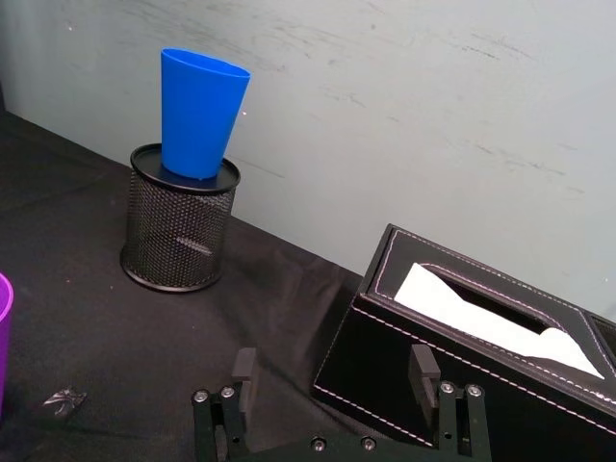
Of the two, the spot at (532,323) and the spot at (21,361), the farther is the spot at (532,323).
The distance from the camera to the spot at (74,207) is 37 cm.
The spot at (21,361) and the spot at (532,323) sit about 33 cm from each other.
